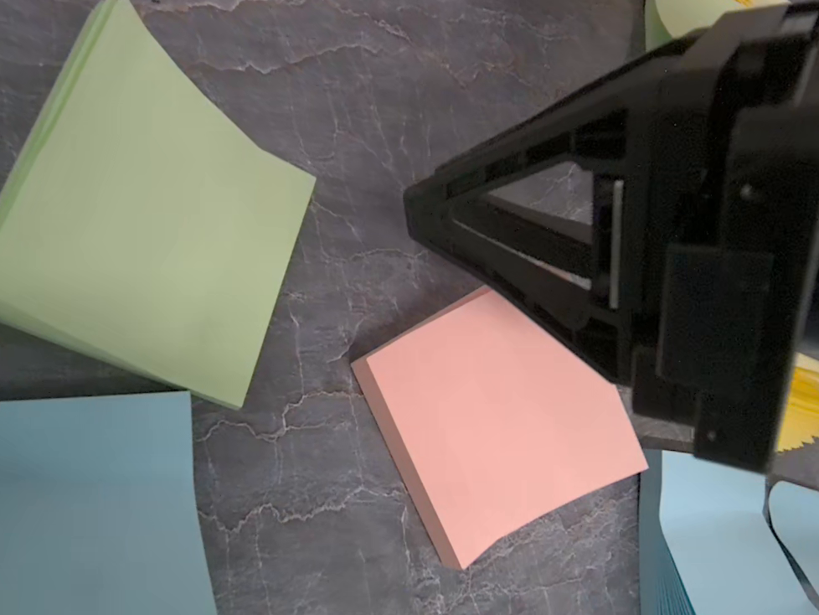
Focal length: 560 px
(1) Which way, rightward or leftward in the camera's view, must the pink page at pixel [503, 422] be slid to knock into the green page at pixel [135, 245]?
Solution: Leftward
(2) Splitting the picture with one vertical line so the green page at pixel [135, 245] and the pink page at pixel [503, 422] land on different sides, which side gets the pink page at pixel [503, 422]: right or left?
Solution: Right
(3) In image coordinates where y increases downward, which object has the smaller y value: the green page at pixel [135, 245] or the pink page at pixel [503, 422]?
Solution: The green page
(4) Scanning this photo from top to bottom, which of the blue page at pixel [23, 551] or the green page at pixel [135, 245] do you reach last?
Solution: The blue page
